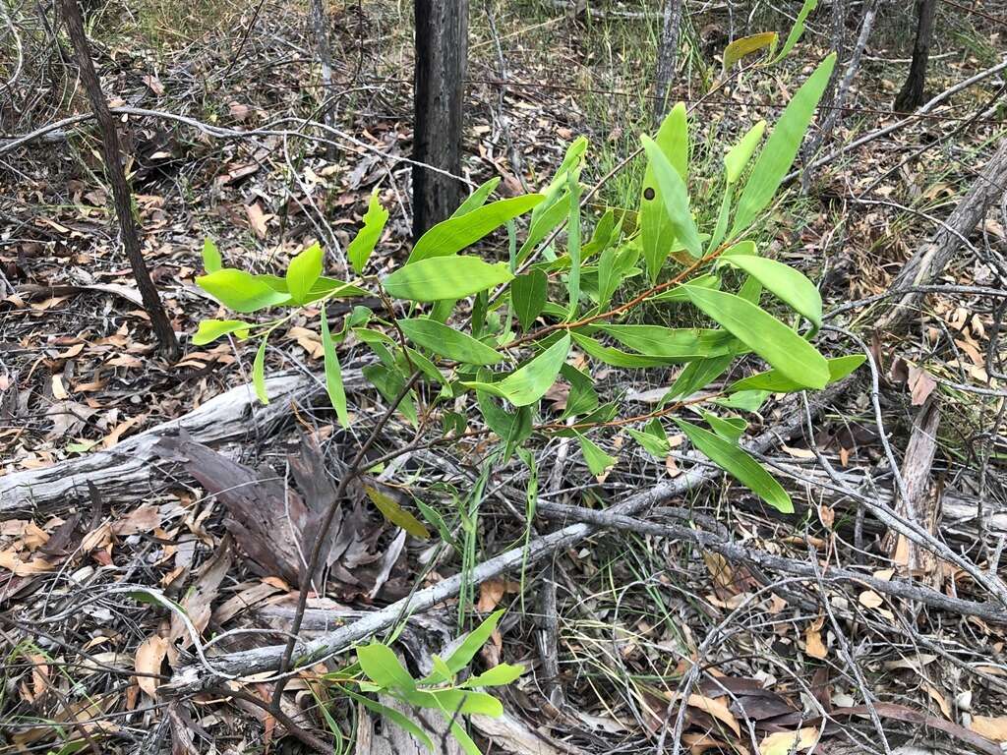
> From this vantage point, how far off is the brown dead leaf at (150,663)? Tell me briefly.
The brown dead leaf at (150,663) sits 1.4m from the camera.
> I want to know how far the brown dead leaf at (150,663) is from the young plant at (571,308). Reply in plain English.
Straight-line distance, the brown dead leaf at (150,663) to the young plant at (571,308): 1.0m.
> Which is further off, the young plant at (571,308) or the fallen log at (456,582)? Use a full sentence.
Checking the young plant at (571,308) against the fallen log at (456,582), the farther from the camera turns out to be the fallen log.
